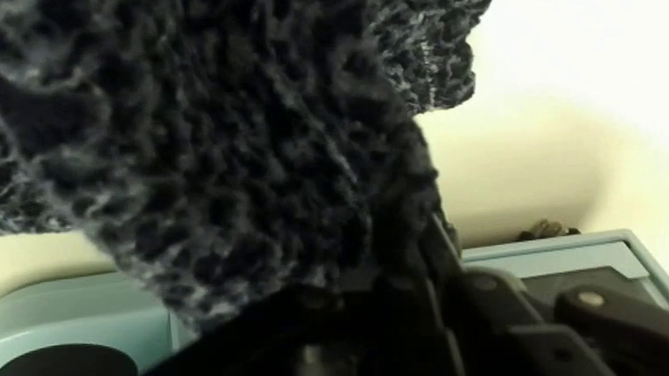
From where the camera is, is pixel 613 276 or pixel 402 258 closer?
pixel 402 258

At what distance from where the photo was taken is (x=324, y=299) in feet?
0.401

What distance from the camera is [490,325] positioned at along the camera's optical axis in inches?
4.53

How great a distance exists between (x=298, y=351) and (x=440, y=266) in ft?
0.138

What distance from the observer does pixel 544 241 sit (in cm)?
44.3

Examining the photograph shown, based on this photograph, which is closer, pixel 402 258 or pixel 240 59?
pixel 402 258

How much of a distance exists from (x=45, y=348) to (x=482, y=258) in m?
0.274

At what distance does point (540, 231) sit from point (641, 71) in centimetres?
13.2

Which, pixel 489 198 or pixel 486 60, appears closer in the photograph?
pixel 486 60

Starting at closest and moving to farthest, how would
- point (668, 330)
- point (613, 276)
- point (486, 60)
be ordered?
point (668, 330) → point (486, 60) → point (613, 276)

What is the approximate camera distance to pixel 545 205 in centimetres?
46.9

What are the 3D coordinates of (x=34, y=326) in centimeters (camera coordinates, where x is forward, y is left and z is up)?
(35.6, 17.0, -7.9)

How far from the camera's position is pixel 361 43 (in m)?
0.166

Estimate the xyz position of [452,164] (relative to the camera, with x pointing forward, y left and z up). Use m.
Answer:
(0.412, -0.073, 0.015)

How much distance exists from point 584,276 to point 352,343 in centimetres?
34.1

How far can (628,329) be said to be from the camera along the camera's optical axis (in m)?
0.116

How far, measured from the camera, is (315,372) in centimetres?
12.3

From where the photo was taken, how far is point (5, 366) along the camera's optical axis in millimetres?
371

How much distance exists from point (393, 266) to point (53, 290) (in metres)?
0.299

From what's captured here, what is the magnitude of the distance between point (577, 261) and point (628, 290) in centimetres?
3.4

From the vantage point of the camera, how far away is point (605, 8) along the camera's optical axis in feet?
1.161

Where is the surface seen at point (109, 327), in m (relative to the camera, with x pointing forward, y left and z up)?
(0.368, 0.131, -0.081)

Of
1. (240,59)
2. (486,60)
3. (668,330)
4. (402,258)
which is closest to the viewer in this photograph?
(668,330)
